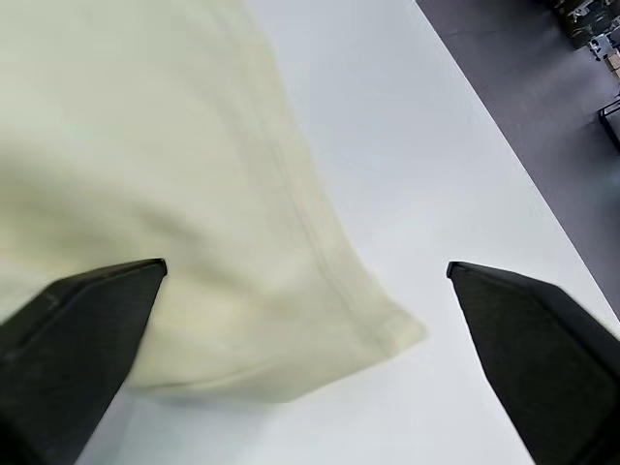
Please tell me the depth of the spot at (234, 228) as seen from the camera.
A. 2.4 centimetres
B. 11.5 centimetres
C. 1.1 centimetres
D. 5.3 centimetres
Answer:
B
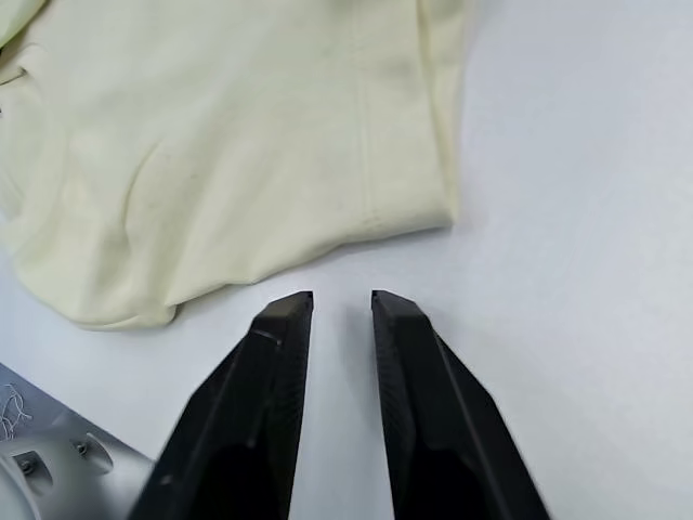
Please tell me the depth of the spot at (644, 260) as seen from the camera.
A. 13.1 centimetres
B. 8.2 centimetres
Answer:
B
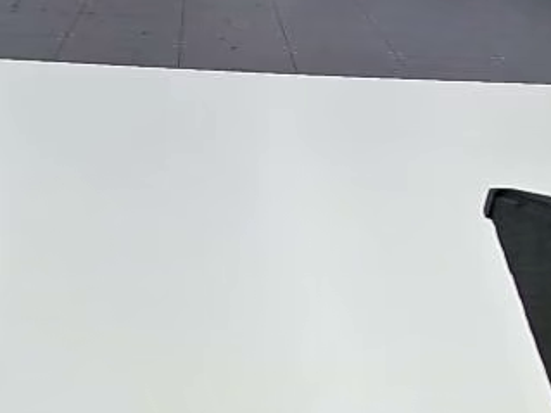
Please tell me the depth of the spot at (299, 304) as seen from the camera.
A. 92.5 centimetres
B. 24.8 centimetres
C. 38.4 centimetres
D. 59.6 centimetres
Answer:
B
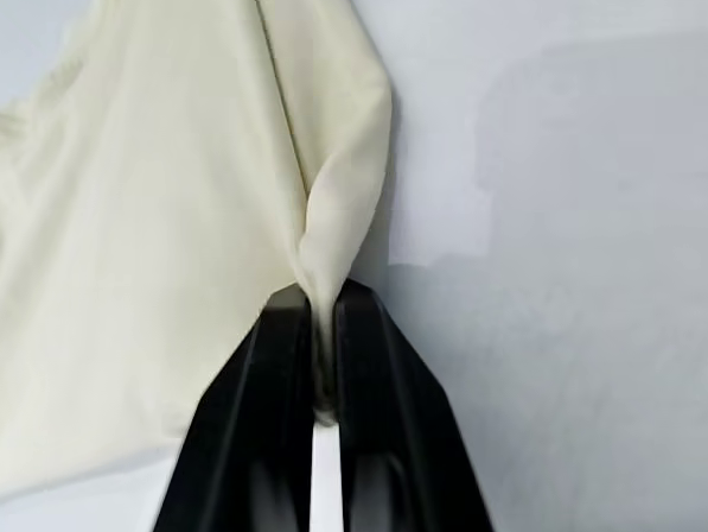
Please tell me the depth of the spot at (426, 152) as seen from the camera.
A. 9.2 centimetres
B. 13.5 centimetres
Answer:
A
